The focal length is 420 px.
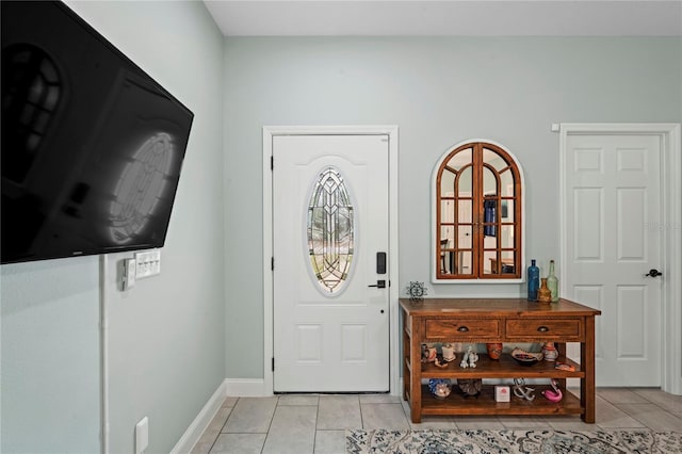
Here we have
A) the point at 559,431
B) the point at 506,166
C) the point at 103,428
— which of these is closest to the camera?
the point at 103,428

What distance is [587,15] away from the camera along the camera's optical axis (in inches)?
115

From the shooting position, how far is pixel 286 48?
320cm

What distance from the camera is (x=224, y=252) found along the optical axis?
10.5 ft

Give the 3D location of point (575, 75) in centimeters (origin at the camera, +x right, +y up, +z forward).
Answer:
(180, 116, 322)

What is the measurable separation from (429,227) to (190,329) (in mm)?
1829

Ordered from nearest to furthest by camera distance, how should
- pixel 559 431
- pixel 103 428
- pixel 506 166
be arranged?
pixel 103 428 → pixel 559 431 → pixel 506 166

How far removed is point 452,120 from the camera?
321 cm

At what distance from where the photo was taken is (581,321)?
108 inches

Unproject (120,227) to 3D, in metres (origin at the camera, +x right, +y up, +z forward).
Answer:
(-0.78, 0.00, 1.50)

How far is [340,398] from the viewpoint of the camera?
10.3ft

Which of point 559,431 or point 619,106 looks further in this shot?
point 619,106

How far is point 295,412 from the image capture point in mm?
2908

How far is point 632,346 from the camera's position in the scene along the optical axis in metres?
3.30

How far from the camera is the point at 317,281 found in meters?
3.23

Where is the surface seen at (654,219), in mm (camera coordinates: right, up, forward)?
(2447, 62, 3279)

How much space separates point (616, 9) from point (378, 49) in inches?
63.4

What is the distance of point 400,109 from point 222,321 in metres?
2.09

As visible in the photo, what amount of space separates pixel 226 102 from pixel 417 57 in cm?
150

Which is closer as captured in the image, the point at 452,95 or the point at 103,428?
the point at 103,428

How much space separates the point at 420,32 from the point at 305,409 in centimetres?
287

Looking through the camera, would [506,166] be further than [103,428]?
Yes

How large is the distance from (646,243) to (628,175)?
1.81 ft
